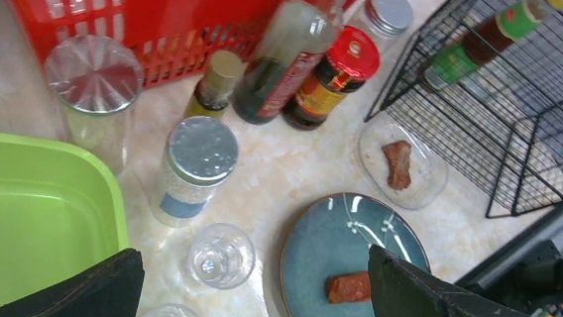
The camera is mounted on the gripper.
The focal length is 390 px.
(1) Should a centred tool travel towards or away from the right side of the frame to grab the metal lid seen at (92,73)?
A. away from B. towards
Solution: A. away from
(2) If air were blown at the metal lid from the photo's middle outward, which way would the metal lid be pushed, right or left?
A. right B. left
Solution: B. left
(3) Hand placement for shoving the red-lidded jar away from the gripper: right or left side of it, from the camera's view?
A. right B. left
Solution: B. left
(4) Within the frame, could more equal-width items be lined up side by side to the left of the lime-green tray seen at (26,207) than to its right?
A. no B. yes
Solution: A. no
